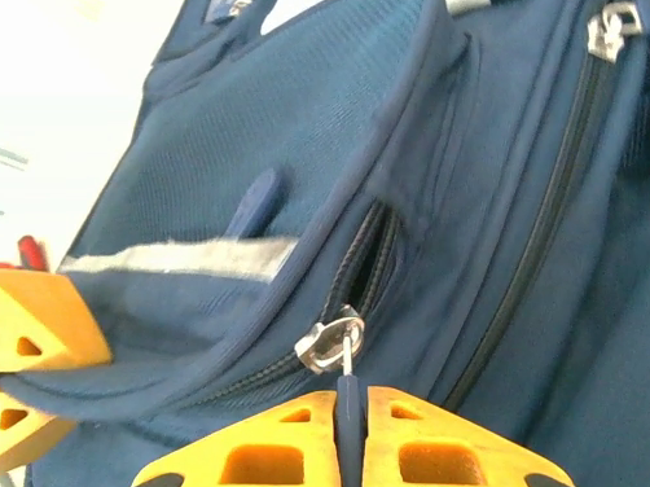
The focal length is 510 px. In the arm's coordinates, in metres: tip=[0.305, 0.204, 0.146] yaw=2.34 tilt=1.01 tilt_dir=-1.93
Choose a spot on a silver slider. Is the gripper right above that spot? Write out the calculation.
Silver slider: pixel (329, 347)
Spot straight below the gripper: (555, 440)
Error right in the picture ≈ -0.010 m
Error up in the picture ≈ 0.017 m
Picture right, in the arm's axes = (cos(yaw), sin(yaw)) = (cos(2.34), sin(2.34)) = (-0.696, 0.718)
Picture up, in the arm's axes = (-sin(yaw), cos(yaw)) = (-0.718, -0.696)
Move = error right * picture right + error up * picture up = -0.010 * (-0.696, 0.718) + 0.017 * (-0.718, -0.696) = (-0.005, -0.019) m
Target = tip + move = (0.305, 0.204) + (-0.005, -0.019) = (0.300, 0.185) m
Length of the move = sqrt((-0.005)^2 + (-0.019)^2) = 0.01965 m
Lined up (within 0.02 m)? 0.01965 < 0.02, so yes
